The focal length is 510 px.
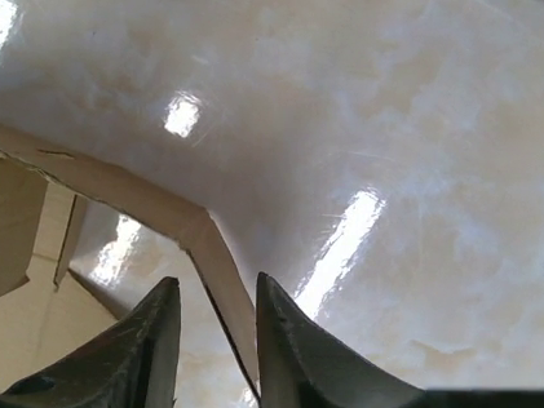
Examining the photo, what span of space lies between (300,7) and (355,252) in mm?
103

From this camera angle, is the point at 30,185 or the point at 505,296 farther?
the point at 505,296

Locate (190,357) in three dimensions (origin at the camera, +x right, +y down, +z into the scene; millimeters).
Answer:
(-38, 71, 230)

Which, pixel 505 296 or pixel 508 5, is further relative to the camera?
pixel 505 296

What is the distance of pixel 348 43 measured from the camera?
20.4 cm

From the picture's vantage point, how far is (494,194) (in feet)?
0.709

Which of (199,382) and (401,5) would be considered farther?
(199,382)

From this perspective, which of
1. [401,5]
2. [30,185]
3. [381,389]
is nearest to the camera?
[381,389]

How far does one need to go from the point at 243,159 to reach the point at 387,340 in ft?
0.336

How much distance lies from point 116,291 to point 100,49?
0.344 feet

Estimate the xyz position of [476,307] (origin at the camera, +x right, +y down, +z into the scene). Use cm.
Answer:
(8.8, 4.5, 22.5)

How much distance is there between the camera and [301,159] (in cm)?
21.3

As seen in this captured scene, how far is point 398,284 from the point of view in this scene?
0.733ft

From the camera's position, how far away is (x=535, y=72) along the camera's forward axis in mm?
207

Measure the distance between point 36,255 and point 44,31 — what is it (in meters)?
0.097

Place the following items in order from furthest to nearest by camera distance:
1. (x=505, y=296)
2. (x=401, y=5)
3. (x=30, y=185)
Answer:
(x=505, y=296) > (x=401, y=5) > (x=30, y=185)

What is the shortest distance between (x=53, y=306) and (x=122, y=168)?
0.073 metres

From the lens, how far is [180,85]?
0.679ft

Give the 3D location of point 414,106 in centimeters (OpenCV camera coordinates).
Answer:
(5.7, -3.9, 20.9)

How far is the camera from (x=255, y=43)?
0.669ft

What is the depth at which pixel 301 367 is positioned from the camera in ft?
0.274

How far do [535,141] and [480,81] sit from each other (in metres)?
0.033

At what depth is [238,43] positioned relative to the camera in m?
0.204
